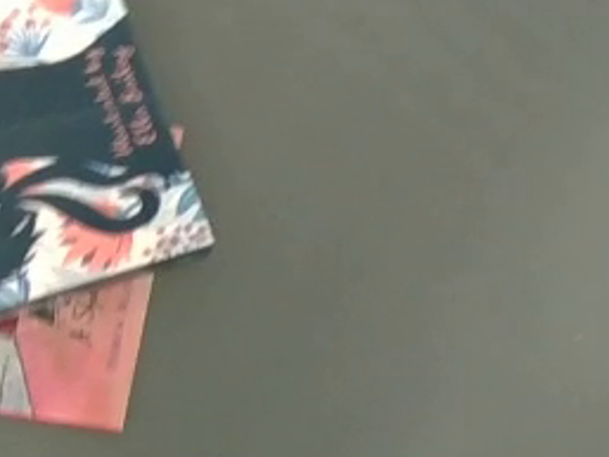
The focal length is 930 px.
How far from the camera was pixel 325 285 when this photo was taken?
1.361 ft

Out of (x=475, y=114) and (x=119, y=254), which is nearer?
(x=119, y=254)

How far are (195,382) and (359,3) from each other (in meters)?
0.196

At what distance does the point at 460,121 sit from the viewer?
1.487 feet

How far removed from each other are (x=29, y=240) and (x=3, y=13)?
0.085 meters

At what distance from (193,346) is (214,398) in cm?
2.3

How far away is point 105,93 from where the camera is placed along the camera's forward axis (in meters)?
0.386

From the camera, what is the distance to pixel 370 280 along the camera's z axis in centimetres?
42.0

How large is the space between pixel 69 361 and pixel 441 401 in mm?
155

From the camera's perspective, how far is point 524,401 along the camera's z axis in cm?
41.7

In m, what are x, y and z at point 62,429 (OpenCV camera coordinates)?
(-0.092, 0.079, 0.376)

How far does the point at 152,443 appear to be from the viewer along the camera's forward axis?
0.380 meters

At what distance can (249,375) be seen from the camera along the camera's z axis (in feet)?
1.299

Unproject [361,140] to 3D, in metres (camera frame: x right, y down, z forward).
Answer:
(0.027, -0.040, 0.439)

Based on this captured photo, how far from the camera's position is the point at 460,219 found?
438mm

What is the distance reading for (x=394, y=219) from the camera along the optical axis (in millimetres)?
431

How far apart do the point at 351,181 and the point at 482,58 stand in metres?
0.098

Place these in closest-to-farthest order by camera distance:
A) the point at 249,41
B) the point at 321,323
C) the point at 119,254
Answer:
the point at 119,254 < the point at 321,323 < the point at 249,41

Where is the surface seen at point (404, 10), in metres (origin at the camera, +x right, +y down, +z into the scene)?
(0.049, -0.104, 0.464)

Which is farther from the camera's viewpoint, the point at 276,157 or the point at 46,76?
the point at 276,157

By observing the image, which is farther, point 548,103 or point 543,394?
point 548,103

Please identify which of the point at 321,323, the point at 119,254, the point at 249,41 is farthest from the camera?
the point at 249,41

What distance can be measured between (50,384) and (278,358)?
0.089 metres
